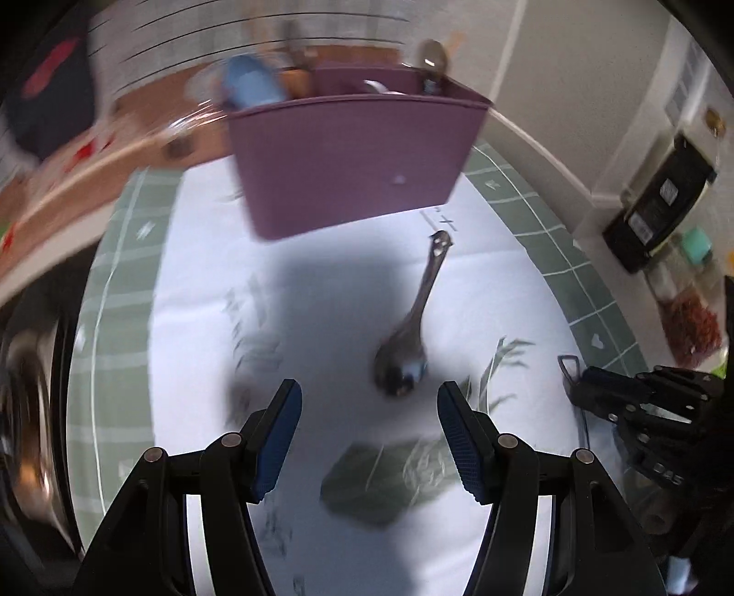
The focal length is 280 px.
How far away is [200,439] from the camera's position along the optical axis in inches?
4.82

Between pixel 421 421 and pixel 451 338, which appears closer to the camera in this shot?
pixel 421 421

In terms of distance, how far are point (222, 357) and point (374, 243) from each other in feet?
0.43

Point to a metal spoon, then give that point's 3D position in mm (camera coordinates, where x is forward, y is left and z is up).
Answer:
(412, 329), at (172, -27, -12)

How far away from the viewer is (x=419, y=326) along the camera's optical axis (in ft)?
0.57

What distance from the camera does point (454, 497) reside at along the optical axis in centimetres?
12.3

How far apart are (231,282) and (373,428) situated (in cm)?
13.0

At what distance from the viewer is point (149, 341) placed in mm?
142

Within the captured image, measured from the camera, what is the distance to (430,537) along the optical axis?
11.0 centimetres

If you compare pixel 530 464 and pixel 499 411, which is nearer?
pixel 530 464

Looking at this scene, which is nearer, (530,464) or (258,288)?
(530,464)

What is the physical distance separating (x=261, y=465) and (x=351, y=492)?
7.6cm

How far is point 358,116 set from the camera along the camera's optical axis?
0.437 feet

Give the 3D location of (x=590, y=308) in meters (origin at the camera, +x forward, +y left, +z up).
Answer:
(0.196, -0.200, 0.002)

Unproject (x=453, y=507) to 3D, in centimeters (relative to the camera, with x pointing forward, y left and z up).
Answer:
(12.0, -4.6, -10.6)

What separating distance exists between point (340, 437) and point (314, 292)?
0.295ft

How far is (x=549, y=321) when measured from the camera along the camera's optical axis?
0.613 ft

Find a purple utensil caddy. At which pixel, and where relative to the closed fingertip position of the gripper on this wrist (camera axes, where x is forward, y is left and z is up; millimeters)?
[353, 155], offset (28, 9, 132)

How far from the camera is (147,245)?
17.8 centimetres
